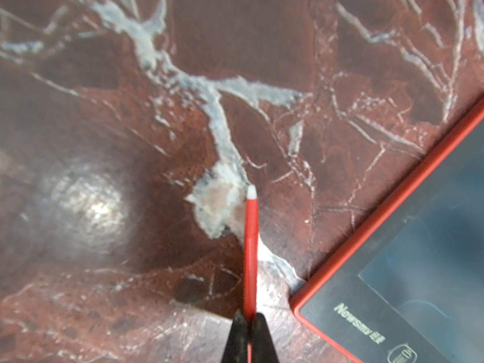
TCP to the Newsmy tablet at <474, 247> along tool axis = 25 mm
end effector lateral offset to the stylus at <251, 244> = Right: 1 mm
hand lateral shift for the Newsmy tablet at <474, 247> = Right: 100 mm
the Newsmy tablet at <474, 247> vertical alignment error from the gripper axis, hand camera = Up: 12 mm
